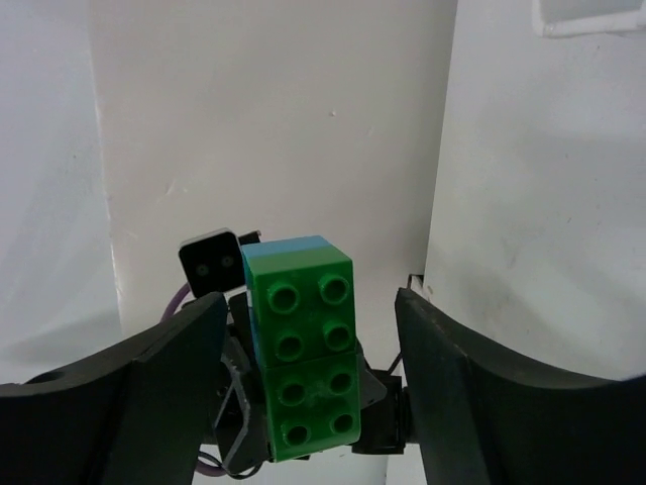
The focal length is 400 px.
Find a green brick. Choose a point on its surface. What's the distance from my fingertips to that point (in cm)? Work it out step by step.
Where the fingertips would meet: pixel (310, 297), depth ≈ 14.9 cm
Green brick: pixel (313, 394), depth ≈ 12.7 cm
Ahead = object depth - fingertip depth = 12.7 - 14.9 = -2.2 cm
Right of the fingertips ≈ 0.2 cm
Down from the fingertips ≈ 2.8 cm
Straight-line distance = √(ahead² + right² + down²) = √((-2.2)² + 0.2² + 2.8²) = 3.6 cm
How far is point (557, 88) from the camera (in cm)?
29.0
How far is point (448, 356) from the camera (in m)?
0.085
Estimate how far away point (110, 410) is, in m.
0.069
